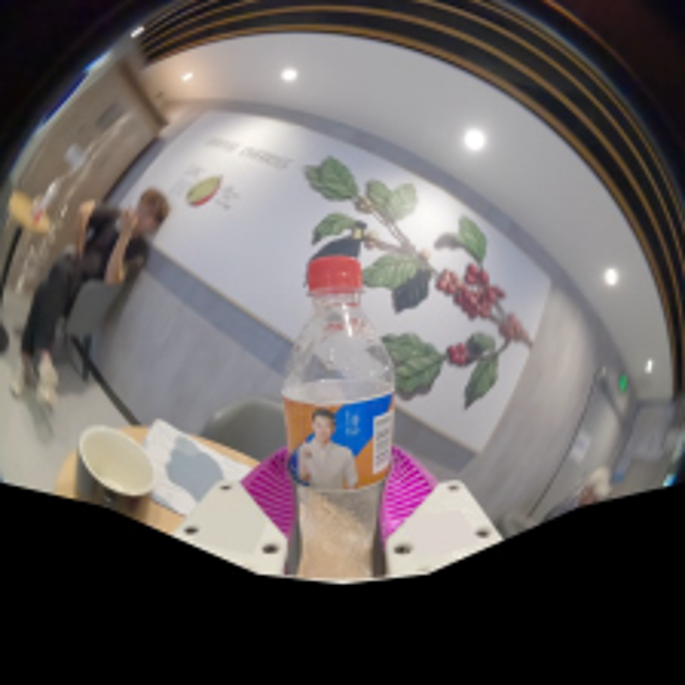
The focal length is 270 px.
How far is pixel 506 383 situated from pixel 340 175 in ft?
4.865

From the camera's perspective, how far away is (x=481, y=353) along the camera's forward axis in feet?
4.165

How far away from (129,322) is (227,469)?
1.370 m

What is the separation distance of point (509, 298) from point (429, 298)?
520 mm

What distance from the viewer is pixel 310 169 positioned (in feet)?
4.263

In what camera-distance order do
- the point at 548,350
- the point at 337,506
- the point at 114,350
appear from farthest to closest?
the point at 548,350 → the point at 114,350 → the point at 337,506

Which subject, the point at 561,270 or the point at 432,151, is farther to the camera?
the point at 561,270

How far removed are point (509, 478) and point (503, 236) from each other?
1.503 metres

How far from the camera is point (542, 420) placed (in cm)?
129.3

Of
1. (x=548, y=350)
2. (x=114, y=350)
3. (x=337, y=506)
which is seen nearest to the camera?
(x=337, y=506)

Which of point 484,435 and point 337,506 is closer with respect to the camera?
point 337,506

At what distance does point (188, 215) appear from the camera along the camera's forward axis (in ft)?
4.121

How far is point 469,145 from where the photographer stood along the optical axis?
1058 mm

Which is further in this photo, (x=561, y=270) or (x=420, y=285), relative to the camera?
(x=561, y=270)

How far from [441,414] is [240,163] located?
1.853 meters

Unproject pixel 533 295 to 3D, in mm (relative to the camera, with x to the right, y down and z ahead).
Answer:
(1173, -285, 1315)

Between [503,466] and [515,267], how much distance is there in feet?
3.939

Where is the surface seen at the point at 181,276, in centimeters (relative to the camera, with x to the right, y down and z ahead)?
(-88.2, -35.6, 124.7)

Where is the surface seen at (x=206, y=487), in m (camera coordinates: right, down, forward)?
(-0.214, 0.229, 0.332)

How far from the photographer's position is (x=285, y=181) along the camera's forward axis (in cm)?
128.7

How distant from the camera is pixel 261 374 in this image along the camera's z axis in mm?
1235

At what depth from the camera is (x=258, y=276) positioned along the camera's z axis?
1.243 metres

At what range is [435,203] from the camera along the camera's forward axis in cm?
131.8
